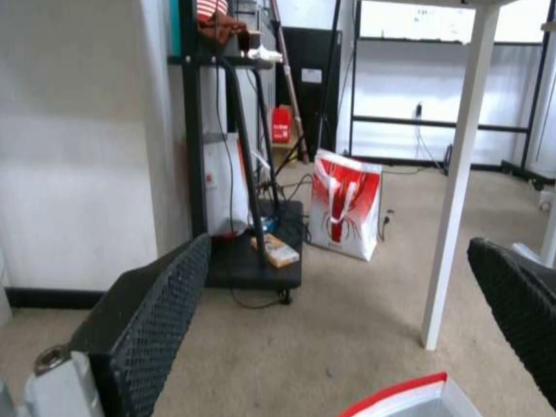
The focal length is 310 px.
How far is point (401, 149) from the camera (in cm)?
283.2
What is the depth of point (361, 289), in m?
1.125
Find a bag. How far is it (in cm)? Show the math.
Position in the image: (343, 225)
Edges: (311, 202), (379, 208)
Size in the image = √((379 - 311)² + (208 - 202)²) = 68 px
Actual size ≈ 28.1 cm
Depth = focal length · actual size / size in the image = 310 · 28.1 / 68 = 128.1 cm
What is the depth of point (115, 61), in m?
0.756
